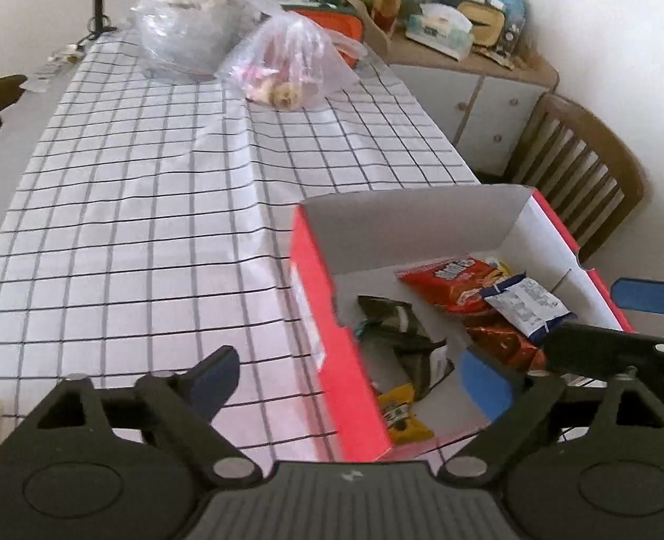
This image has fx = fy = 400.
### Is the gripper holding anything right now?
No, there's nothing held between its fingers.

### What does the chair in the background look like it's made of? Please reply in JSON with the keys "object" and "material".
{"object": "chair", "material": "wood"}

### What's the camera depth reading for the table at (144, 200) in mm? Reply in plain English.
The distance between the camera and the table at (144, 200) comes out to 432 mm.

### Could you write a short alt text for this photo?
A robot gripper's view of an open box of snack packets on a checked tablecloth.

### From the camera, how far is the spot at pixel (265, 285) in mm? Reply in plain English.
Seen from the camera, the spot at pixel (265, 285) lies at a depth of 390 mm.

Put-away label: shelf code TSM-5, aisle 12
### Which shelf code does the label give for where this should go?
The label gives shelf code TSM-5.

